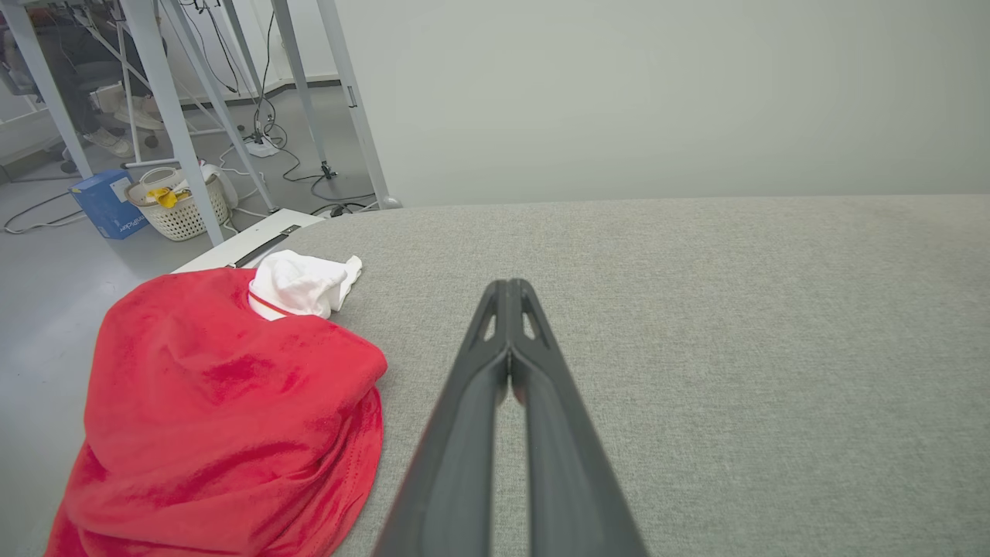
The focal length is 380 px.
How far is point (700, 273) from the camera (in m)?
0.299
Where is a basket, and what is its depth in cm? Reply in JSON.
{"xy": [176, 221], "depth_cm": 102.5}
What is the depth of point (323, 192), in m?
1.262
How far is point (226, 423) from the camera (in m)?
0.191
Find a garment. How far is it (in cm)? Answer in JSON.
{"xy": [225, 466], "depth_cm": 17.6}
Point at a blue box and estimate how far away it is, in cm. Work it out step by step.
Pixel: (111, 211)
Endpoints: (95, 174), (125, 236)
Size in the image = √((125 − 95)² + (236 − 174)²) = 69 px
Actual size ≈ 19.2 cm
Distance from the camera = focal length × actual size / size in the image = 380 × 19.2 / 69 = 105.7 cm
